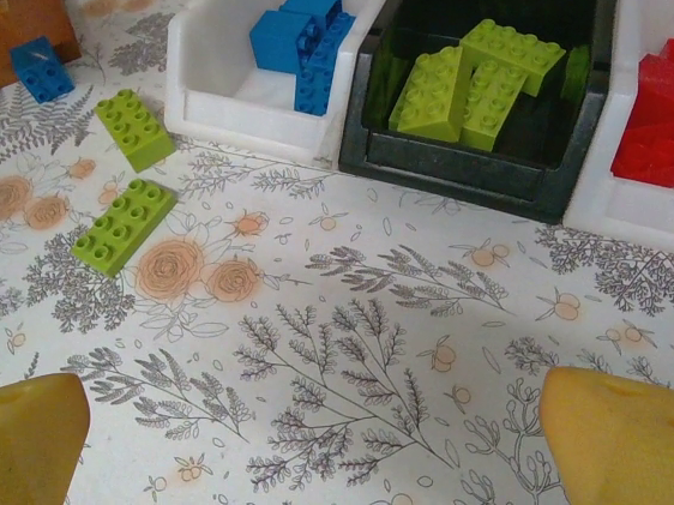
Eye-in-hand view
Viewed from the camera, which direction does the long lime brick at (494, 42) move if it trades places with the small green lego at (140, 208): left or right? Left.
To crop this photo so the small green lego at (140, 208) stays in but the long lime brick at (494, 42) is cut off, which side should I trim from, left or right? Right.
